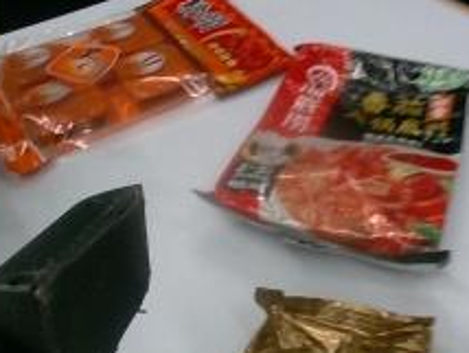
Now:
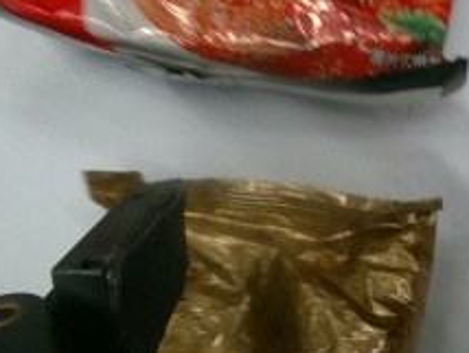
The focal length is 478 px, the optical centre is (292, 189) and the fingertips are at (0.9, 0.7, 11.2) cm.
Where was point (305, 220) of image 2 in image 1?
[365, 324]
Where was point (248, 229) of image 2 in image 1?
[335, 326]
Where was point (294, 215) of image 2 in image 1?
[359, 321]
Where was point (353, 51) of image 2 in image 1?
[393, 242]
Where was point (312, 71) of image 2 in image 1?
[371, 249]
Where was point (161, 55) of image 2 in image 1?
[294, 233]
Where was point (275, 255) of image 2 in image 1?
[350, 340]
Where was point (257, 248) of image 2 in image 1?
[340, 336]
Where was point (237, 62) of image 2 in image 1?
[334, 241]
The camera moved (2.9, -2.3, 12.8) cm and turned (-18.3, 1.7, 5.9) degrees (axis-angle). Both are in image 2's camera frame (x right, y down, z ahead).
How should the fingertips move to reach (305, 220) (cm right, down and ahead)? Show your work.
In image 1: (365, 324)
Lens distortion: small
Corrected for the turn = (365, 324) rotated by (18.3, -1.7, -5.9) degrees = (353, 161)
Disparity in y = 161 - 220 = -59 px
Pixels from centre = 161 - 189 = -28 px
Depth = (focal length * move down - pixels from centre * move ahead) / disparity = (478 * (-2.3) - (-28) * 12.8) / (-59) = (-1099.4 - (-358.4)) / (-59) = -741 / (-59) = 12.6 cm
Right of the camera = (x - centre x) * depth / focal length = (305 - 292) * 12.6 / 478 = 0.3 cm
Down from the camera = (y - centre y) * depth / focal length = (220 - 189) * 12.6 / 478 = 0.8 cm
From the fingertips = (right, down, depth) - fingertips = (0.3, 0.8, 12.6) - (0.9, 0.7, 11.2) = (-0.6, 0.1, 1.4) cm
Between the fingers? maybe
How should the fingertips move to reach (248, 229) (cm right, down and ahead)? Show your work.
In image 1: (335, 326)
Lens distortion: small
Corrected for the turn = (335, 326) rotated by (18.3, -1.7, -5.9) degrees = (325, 166)
Disparity in x = 325 - 248 = 77 px
Pixels from centre = 325 - 292 = 33 px
Depth = (focal length * move right - pixels from centre * move ahead) / disparity = (478 * 2.9 - 33 * 12.8) / 77 = (1386.2 - 422.4) / 77 = 963.8 / 77 = 12.5 cm
Right of the camera = (x - centre x) * depth / focal length = (248 - 292) * 12.5 / 478 = -1.2 cm
Down from the camera = (y - centre y) * depth / focal length = (229 - 189) * 12.5 / 478 = 1.0 cm
From the fingertips = (right, down, depth) - fingertips = (-1.2, 1.0, 12.5) - (0.9, 0.7, 11.2) = (-2.1, 0.3, 1.3) cm
Between the fingers? maybe
